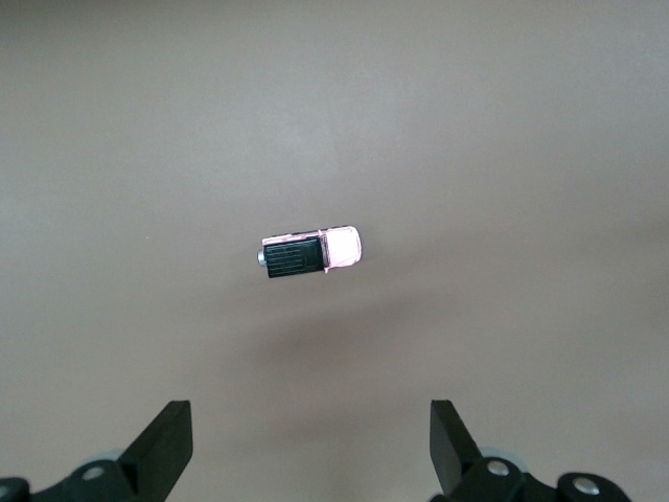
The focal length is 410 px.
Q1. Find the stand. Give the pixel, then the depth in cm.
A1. Stand not visible.

Q2. Give a pixel on the pink jeep toy, and its distance along the optical axis in cm.
A2. [309, 253], 50.4 cm

